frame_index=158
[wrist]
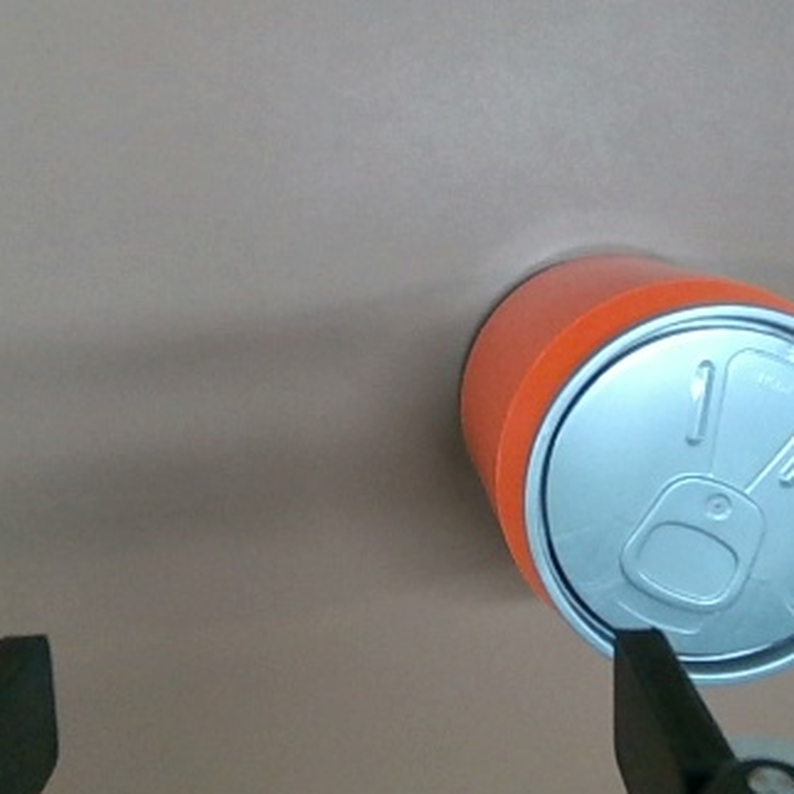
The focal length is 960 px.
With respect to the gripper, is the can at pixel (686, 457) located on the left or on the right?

right

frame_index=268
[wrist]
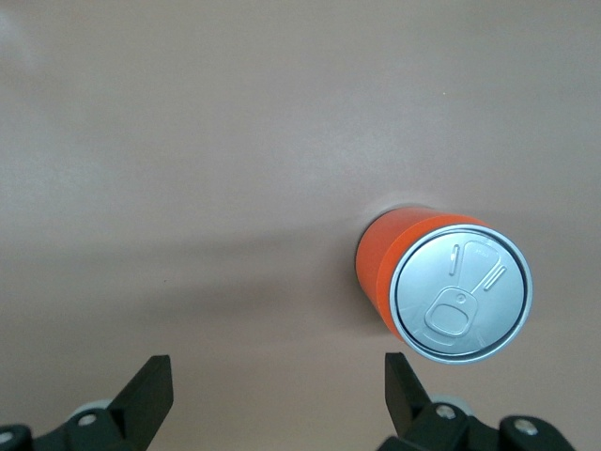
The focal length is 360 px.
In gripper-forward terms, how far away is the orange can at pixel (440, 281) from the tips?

24.6 cm

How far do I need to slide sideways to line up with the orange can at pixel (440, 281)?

right: 17.1 cm

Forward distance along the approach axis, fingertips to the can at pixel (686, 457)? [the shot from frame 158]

23.3 cm

